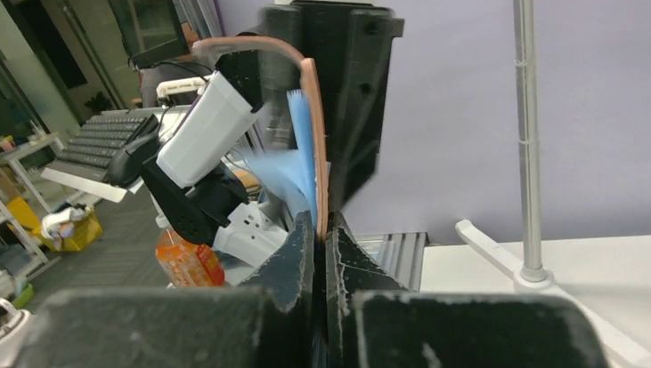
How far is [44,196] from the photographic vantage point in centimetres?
406.0

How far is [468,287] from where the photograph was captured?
645 mm

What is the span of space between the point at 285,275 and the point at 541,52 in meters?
0.62

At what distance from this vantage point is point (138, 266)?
8.834 ft

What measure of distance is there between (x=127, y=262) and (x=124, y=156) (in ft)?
8.35

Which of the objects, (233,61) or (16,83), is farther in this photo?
(16,83)

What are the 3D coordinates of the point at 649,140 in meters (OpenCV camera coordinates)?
(0.498, -0.068, 0.584)

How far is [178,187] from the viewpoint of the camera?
0.46 meters

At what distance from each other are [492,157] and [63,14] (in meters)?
5.06

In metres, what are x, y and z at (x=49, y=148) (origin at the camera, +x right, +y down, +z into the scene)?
(-3.061, -0.400, 4.228)

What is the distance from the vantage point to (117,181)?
0.57 metres

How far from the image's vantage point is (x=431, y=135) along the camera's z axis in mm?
688

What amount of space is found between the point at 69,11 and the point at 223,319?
5308 mm

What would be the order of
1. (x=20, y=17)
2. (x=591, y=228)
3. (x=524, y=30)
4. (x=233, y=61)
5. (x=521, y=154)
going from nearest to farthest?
(x=233, y=61) < (x=524, y=30) < (x=521, y=154) < (x=591, y=228) < (x=20, y=17)

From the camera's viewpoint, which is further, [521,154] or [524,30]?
[521,154]

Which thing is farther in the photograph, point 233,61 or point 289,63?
point 233,61

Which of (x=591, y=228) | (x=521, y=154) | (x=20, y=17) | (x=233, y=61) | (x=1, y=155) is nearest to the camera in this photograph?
(x=233, y=61)

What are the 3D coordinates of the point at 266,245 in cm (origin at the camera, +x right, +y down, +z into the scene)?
(-7.5, 7.8, 49.1)

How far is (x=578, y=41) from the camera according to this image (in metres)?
0.54

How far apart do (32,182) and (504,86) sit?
4.82 metres

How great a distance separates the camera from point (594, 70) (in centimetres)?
55.7

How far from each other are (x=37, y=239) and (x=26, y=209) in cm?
31.9

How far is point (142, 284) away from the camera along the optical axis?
2470 millimetres
